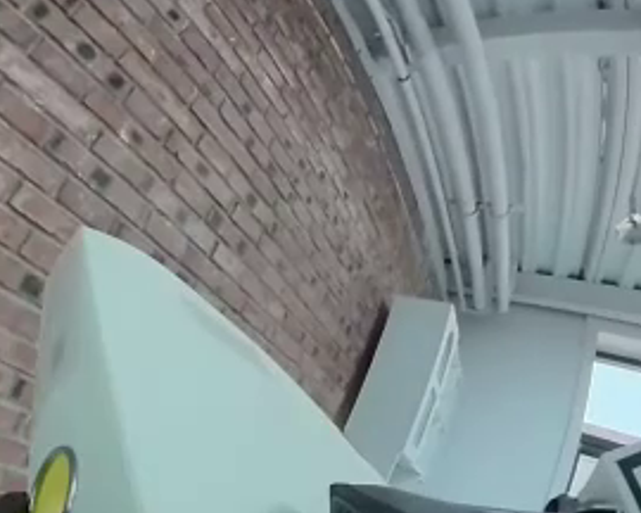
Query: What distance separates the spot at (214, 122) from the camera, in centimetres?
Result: 82.6
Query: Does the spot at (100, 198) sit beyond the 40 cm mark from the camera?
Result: Yes.
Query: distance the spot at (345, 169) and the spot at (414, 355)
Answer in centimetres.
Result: 79.2
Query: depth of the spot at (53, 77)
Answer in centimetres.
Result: 49.4
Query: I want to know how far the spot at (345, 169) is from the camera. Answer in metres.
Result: 1.378
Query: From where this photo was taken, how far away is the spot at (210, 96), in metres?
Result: 0.812
